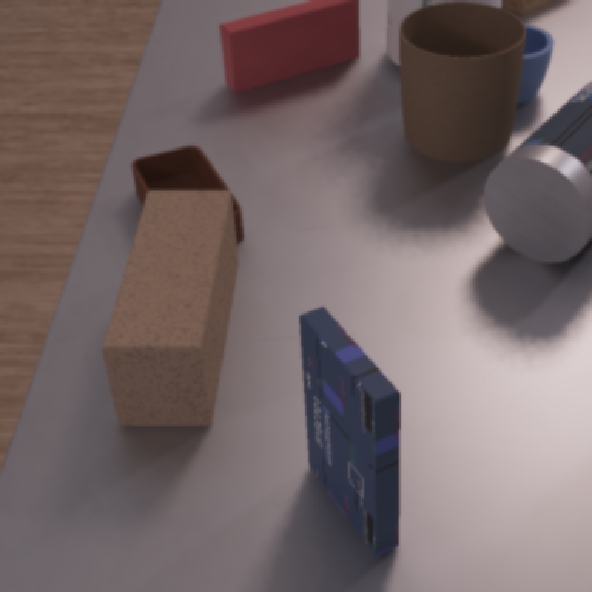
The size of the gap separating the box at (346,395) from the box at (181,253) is 5 centimetres.
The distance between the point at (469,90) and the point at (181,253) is 20 centimetres.
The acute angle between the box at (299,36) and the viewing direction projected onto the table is 65°.
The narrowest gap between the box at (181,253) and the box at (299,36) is 18 centimetres.
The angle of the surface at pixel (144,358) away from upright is 0°.
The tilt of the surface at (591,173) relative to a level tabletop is 44°.
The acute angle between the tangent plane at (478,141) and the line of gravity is 5°.
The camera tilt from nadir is 51°.
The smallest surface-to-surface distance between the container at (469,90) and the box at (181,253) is 14 centimetres.
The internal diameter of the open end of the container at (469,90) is 7 centimetres.
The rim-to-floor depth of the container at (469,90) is 6 centimetres.
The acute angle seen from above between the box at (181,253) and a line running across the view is 86°.
